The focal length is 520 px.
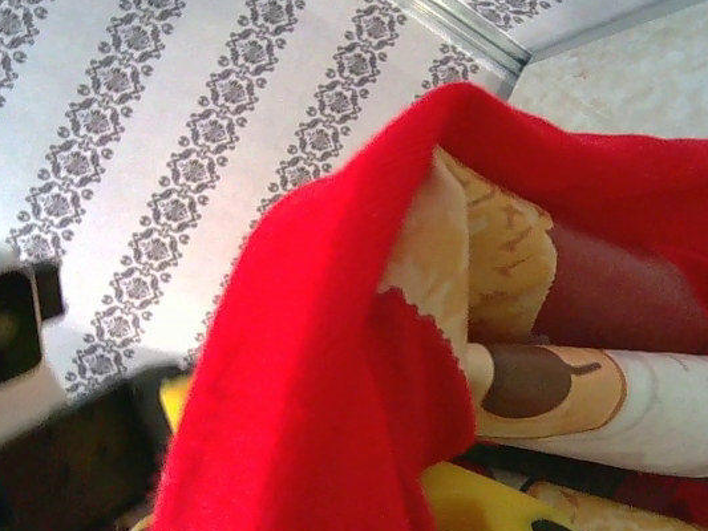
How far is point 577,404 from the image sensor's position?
8.9cm

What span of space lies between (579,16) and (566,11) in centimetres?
1.7

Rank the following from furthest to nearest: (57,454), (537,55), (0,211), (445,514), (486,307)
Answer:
(537,55), (0,211), (57,454), (486,307), (445,514)

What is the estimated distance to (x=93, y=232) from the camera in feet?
2.251

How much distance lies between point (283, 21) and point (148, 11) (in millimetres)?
174

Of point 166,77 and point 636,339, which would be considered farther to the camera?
point 166,77

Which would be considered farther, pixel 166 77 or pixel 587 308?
pixel 166 77

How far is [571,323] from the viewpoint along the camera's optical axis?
0.102m

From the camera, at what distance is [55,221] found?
67.1 centimetres

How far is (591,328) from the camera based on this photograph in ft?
0.339

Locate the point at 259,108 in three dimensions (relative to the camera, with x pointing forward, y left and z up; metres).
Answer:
(0.718, 0.130, 0.216)

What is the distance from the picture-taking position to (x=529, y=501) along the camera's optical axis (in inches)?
2.69

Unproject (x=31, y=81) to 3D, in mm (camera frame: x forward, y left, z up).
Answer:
(638, 401, 228)

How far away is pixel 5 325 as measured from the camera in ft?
0.533

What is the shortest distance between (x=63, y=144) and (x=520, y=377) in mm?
720

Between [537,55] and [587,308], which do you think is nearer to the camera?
[587,308]

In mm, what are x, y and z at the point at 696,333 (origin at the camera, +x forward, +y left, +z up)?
(113, -74, -15)

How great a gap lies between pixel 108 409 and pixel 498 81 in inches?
29.82

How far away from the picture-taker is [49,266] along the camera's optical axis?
17.2 centimetres

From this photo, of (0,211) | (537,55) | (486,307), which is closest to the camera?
(486,307)

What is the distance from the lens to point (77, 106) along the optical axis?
2.154ft

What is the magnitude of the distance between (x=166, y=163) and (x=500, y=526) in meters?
0.710

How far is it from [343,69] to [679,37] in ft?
1.361
